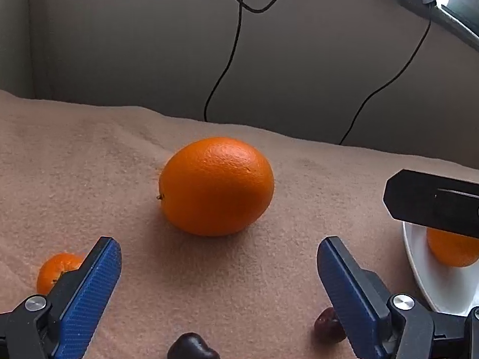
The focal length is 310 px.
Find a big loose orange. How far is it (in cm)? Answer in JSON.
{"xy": [216, 185], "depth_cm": 17.3}
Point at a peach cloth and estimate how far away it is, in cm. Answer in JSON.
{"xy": [26, 176], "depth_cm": 19.1}
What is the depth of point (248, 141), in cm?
27.9
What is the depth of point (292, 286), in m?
0.190
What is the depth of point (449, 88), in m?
0.441
